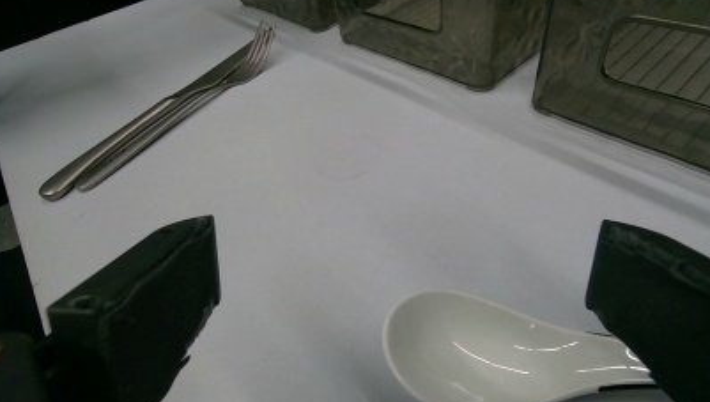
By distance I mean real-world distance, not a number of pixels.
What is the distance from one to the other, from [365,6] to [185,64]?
0.179 m

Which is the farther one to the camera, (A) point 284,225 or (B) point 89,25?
(B) point 89,25

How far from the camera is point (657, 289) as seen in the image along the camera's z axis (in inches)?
2.55

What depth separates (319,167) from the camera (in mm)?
224

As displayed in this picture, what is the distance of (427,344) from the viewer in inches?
5.17

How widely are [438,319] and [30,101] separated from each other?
1.358 ft

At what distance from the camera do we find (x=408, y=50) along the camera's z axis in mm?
274

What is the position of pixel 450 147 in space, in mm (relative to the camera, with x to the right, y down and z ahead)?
(54, -30, 215)

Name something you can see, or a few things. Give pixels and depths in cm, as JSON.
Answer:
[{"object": "white spoon", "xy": [493, 360], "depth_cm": 12.9}]

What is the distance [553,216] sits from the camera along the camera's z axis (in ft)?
0.564

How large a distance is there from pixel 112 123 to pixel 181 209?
0.140 metres

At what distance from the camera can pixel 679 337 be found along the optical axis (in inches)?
2.45

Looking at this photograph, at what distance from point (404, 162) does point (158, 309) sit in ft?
0.540

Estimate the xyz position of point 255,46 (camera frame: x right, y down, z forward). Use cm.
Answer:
(-8.8, -13.7, 34.4)

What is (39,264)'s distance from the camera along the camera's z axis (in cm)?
21.0

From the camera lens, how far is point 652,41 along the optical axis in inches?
9.92

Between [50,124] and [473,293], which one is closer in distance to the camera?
[473,293]
